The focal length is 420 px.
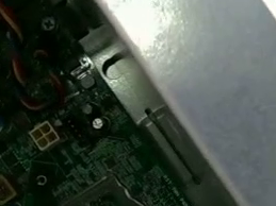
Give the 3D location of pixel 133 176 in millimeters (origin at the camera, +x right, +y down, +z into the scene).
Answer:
(-2, 35, 196)

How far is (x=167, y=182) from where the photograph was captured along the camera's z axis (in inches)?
7.71

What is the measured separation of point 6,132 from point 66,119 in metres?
0.031

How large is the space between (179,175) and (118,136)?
3.4cm

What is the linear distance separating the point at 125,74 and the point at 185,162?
0.051 metres

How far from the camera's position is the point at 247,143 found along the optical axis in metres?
0.055

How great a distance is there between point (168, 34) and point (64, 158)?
15.1cm

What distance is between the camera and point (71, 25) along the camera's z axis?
0.207 m

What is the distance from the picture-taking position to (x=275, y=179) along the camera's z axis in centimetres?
5.4

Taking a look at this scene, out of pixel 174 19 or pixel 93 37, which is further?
pixel 93 37

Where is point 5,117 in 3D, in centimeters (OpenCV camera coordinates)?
(-5.9, 0.7, 20.2)

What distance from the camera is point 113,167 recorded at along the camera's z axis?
0.647 feet

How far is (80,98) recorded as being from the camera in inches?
7.89

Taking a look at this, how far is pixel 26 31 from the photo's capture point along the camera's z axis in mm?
205

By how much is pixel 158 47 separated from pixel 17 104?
15.6cm

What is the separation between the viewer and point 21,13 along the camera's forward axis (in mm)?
206

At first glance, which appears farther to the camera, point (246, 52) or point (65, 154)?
point (65, 154)

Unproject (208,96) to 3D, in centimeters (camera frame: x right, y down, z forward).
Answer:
(0.9, -0.1, 5.6)

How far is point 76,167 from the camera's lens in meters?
0.198

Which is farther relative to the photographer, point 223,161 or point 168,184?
point 168,184
